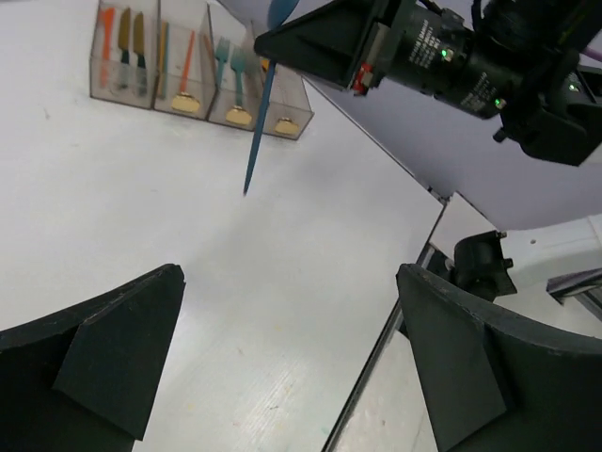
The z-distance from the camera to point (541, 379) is 0.061 metres.
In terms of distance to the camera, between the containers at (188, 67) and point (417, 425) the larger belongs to the containers at (188, 67).
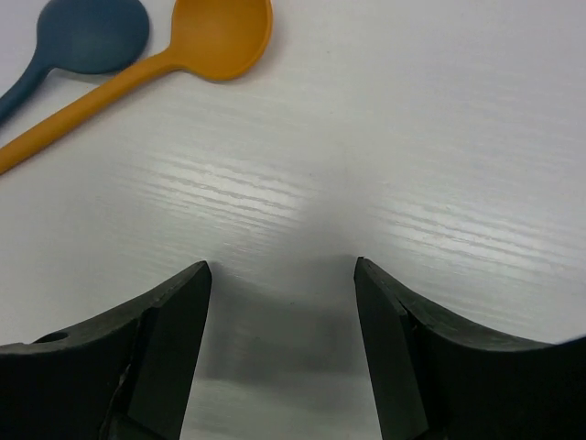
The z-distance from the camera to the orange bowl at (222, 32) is 0.149 metres.
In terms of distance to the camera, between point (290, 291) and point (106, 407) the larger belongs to point (290, 291).
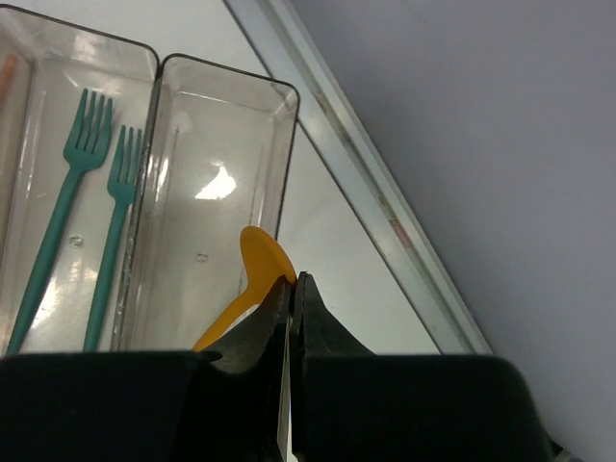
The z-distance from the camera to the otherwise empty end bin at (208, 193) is 0.269 metres.
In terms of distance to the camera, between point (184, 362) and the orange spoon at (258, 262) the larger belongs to the orange spoon at (258, 262).
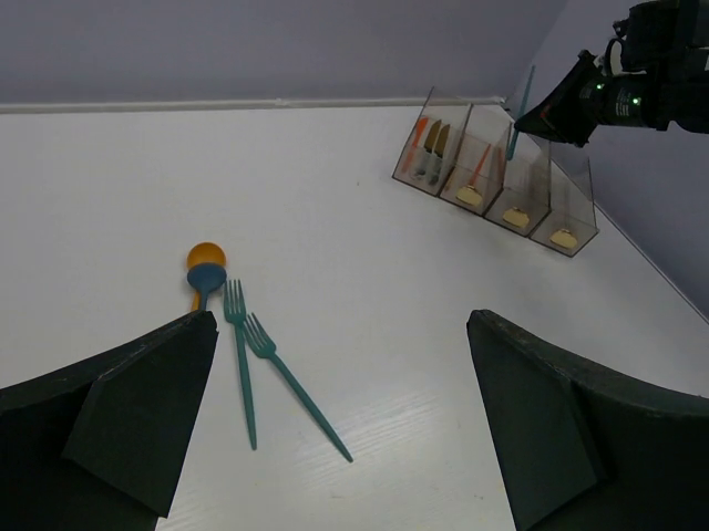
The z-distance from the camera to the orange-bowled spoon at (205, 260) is 0.480 metres.
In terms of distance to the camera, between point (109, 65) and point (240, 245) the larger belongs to point (109, 65).
